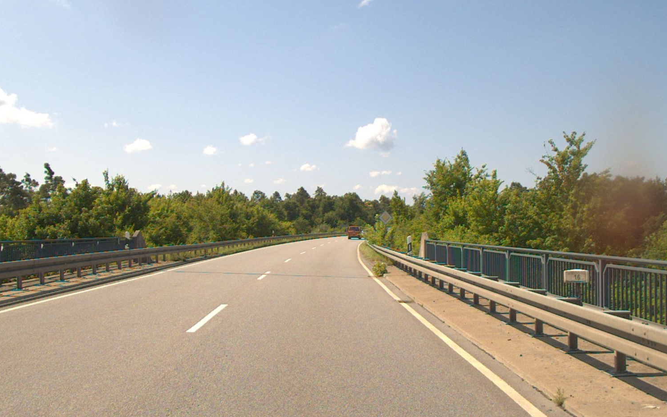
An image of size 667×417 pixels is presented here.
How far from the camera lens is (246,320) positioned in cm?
1226

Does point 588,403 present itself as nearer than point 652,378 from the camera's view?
Yes

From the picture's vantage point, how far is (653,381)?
6.88 m

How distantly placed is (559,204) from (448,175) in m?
14.2

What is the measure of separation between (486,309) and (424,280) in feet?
25.6

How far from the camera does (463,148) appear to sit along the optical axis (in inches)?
1866

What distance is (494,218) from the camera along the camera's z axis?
3809cm

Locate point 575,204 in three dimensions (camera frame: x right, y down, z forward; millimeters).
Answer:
(10461, -154, 31440)

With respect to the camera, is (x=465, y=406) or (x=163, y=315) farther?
(x=163, y=315)

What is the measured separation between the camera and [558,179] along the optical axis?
32312 millimetres

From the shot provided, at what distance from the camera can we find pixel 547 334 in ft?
32.4

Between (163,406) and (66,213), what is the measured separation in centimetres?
2882

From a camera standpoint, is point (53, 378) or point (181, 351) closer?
point (53, 378)

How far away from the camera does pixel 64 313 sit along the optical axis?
12.6 meters

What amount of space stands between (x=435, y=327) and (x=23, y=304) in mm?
8065

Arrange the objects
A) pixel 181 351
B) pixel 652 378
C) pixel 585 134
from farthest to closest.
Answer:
1. pixel 585 134
2. pixel 181 351
3. pixel 652 378

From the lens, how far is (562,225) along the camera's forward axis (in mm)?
30923

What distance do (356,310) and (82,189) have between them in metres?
24.9

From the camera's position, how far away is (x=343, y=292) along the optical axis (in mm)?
18103

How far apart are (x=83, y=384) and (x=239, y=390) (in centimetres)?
154

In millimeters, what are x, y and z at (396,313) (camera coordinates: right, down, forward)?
(1182, 1893, 13610)

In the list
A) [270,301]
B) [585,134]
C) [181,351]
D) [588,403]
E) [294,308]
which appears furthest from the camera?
[585,134]

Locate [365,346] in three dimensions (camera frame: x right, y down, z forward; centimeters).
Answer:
(42, 176, 961)
